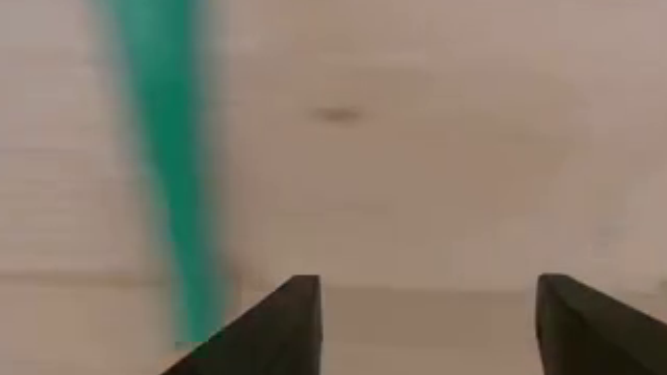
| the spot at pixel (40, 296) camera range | 5.8 in. |
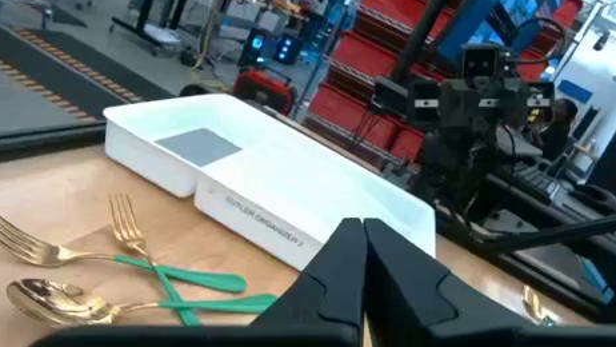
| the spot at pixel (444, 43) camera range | 46.5 in. |
